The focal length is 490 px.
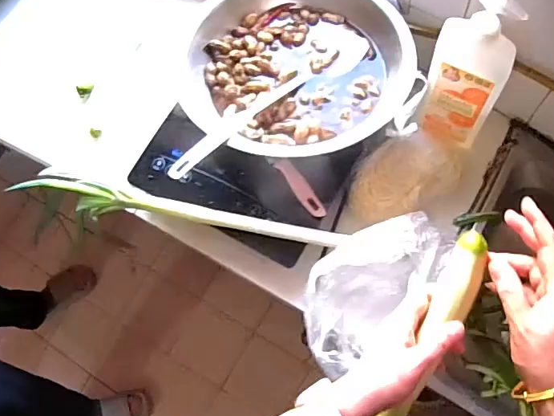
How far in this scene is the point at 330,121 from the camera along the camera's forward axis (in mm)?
687

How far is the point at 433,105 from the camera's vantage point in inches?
26.51

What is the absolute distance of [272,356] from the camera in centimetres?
141.6

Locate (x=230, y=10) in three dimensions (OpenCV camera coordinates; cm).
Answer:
(-6.9, -31.9, 73.7)

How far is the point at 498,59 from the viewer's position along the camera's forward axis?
555mm

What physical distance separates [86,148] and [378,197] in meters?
0.473

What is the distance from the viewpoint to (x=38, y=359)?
1456 millimetres

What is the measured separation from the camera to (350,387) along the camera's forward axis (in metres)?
0.416

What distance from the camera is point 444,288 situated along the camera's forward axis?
436 mm

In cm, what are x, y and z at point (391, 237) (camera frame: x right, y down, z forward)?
(13.5, 3.2, 57.2)

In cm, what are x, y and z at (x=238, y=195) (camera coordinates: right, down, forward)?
(-5.3, -1.7, 69.8)

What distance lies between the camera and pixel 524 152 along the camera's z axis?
726 mm

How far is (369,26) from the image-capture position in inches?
28.36
